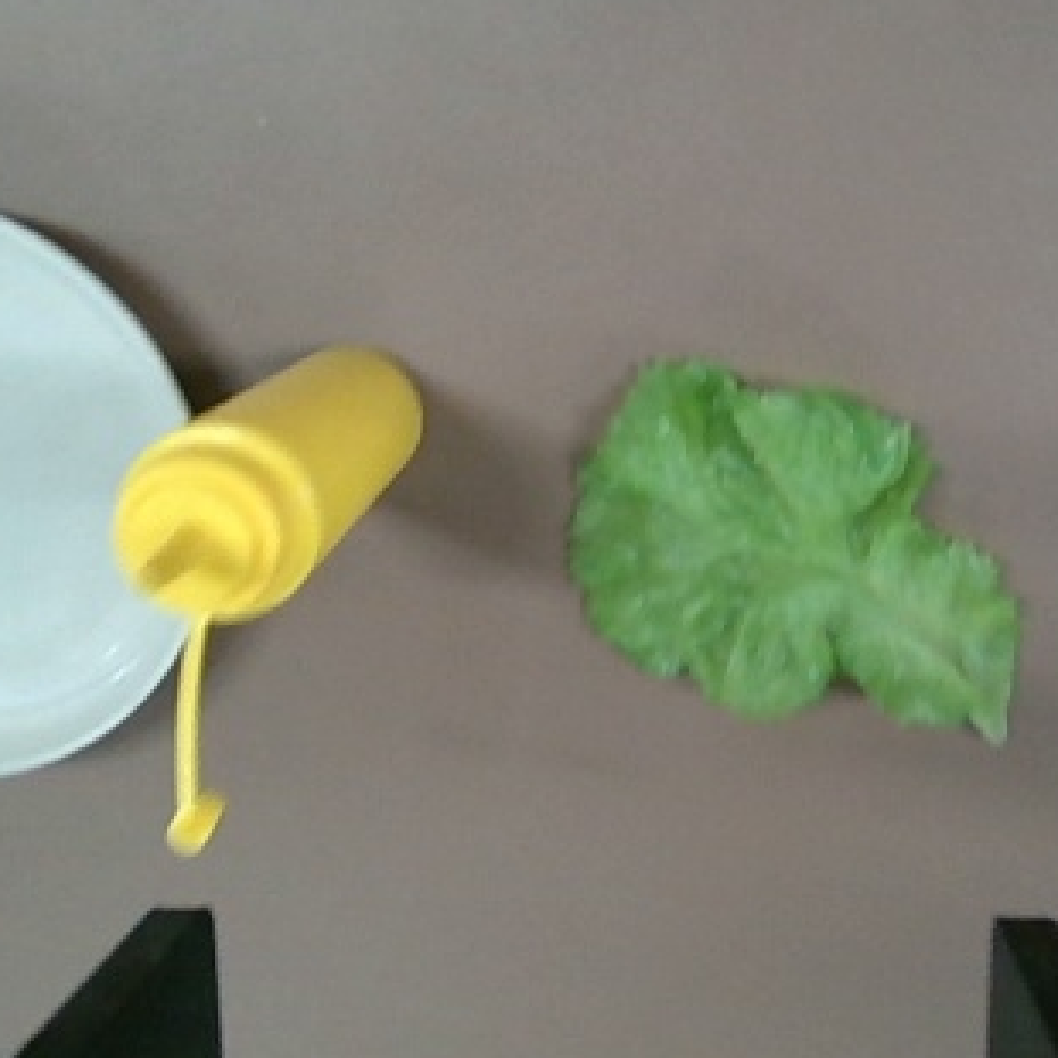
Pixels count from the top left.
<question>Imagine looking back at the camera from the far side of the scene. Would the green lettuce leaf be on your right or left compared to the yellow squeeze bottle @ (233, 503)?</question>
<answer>Left</answer>
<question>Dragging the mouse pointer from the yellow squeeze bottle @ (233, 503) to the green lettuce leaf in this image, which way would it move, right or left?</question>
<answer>Right</answer>
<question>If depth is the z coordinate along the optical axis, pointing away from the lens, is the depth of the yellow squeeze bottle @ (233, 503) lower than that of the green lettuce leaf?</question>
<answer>Yes</answer>
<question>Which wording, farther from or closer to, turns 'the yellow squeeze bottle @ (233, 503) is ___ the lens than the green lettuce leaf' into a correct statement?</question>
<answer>Closer to</answer>
